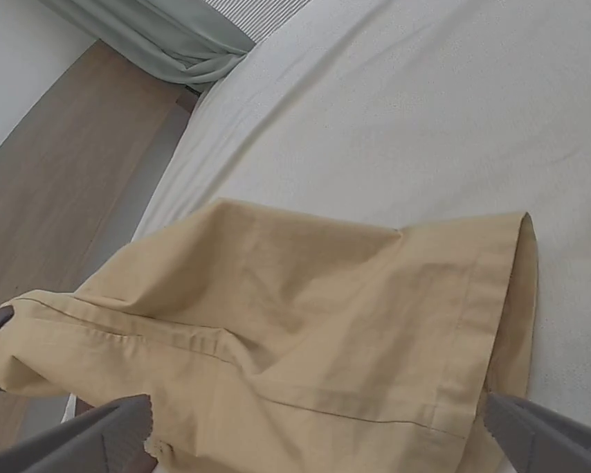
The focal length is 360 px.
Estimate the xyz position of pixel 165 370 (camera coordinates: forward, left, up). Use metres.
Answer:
(0.268, 0.103, -0.105)

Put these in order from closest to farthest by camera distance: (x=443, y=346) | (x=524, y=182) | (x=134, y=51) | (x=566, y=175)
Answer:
(x=443, y=346) → (x=566, y=175) → (x=524, y=182) → (x=134, y=51)

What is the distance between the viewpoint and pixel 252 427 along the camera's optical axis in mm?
203

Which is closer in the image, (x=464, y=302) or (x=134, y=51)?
(x=464, y=302)

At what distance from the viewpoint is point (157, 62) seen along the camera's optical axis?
1186mm

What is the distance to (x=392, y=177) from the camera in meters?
0.318

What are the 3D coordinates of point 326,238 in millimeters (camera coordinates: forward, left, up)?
(241, -21, -1)

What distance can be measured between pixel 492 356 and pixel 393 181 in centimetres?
18.8

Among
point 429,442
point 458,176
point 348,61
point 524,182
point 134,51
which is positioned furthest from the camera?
point 134,51

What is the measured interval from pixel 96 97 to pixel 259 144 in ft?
2.798

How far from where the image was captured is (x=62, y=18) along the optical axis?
3.704 ft

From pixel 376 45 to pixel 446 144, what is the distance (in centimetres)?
28.0

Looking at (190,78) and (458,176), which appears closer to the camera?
(458,176)

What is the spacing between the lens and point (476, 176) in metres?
0.246

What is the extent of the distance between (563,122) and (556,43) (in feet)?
0.310

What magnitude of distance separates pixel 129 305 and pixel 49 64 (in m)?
1.267

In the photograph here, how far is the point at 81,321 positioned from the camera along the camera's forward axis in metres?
0.276

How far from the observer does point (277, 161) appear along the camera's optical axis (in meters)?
0.519

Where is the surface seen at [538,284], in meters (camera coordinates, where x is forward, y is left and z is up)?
(0.179, -0.138, -0.029)

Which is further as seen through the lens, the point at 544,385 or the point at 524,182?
the point at 524,182

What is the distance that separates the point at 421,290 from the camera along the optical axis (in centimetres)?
17.9

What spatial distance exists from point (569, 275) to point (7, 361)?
16.21 inches

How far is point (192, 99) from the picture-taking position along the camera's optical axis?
136.4 centimetres
